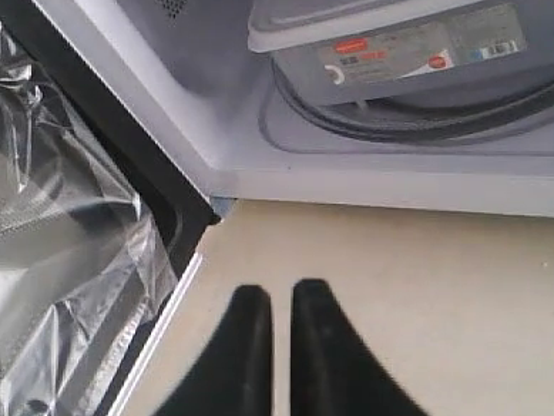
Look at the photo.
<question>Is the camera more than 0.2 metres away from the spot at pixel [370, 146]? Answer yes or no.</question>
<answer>yes</answer>
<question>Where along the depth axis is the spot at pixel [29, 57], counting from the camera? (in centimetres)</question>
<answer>33.3 centimetres</answer>
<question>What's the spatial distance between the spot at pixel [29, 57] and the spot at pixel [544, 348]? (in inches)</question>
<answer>10.9 inches</answer>
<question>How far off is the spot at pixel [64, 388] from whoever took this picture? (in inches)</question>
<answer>14.9 inches</answer>
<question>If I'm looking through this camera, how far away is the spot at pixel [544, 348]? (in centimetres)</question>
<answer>32.9 centimetres</answer>
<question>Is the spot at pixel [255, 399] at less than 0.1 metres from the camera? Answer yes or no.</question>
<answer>yes</answer>
